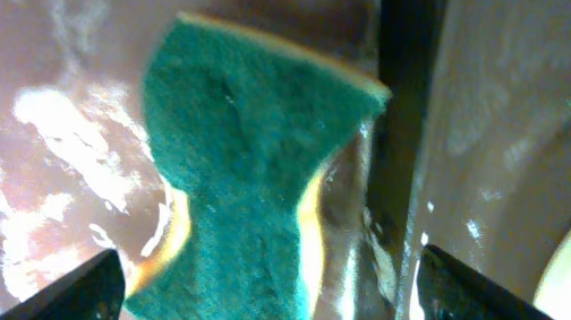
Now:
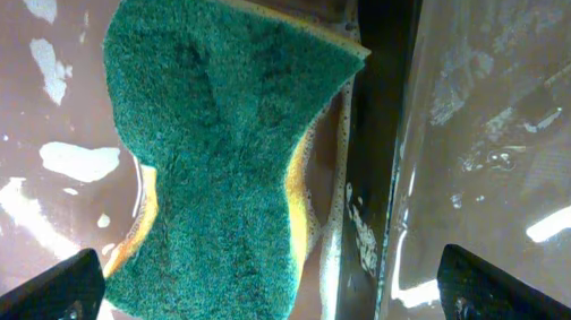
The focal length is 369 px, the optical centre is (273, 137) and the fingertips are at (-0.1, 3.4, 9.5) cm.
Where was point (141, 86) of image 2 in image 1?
[175, 117]
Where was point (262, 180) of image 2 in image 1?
[281, 207]
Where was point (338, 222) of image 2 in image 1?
[355, 248]
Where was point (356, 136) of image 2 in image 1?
[375, 168]
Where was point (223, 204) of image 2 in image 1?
[246, 229]
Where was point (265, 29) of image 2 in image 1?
[291, 69]
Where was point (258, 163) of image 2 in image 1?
[279, 191]
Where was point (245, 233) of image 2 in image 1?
[265, 257]
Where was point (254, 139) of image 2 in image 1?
[276, 169]
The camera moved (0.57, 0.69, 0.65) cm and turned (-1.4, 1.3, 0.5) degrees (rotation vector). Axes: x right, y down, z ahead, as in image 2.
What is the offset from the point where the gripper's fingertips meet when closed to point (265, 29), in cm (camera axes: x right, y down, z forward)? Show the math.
Same point in image 1: (291, 69)
Lens distortion: small
Without the rotation = (291, 69) rotated by (1.4, -1.3, -0.5) degrees = (282, 60)
Shift in y = 60 - 29 = 31 px
Pixels from centre = 60 - 137 = -77 px
Depth = (focal length × move down - pixels from centre × move ahead) / shift = (369 × 0.69 - (-77) × 0.65) / 31 = (254.61 - (-50.05)) / 31 = 304.66 / 31 = 9.8 cm
Right of the camera = (x - centre x) × depth / focal length = (265 - 273) × 9.8 / 369 = -0.2 cm
Down from the camera = (y - centre y) × depth / focal length = (29 - 137) × 9.8 / 369 = -2.9 cm
Offset = (right, down, depth) - fingertips = (-0.2, -2.9, 9.8) - (-0.1, 3.4, 9.5) = (-0.1, -6.3, 0.3) cm
Between the fingers? no
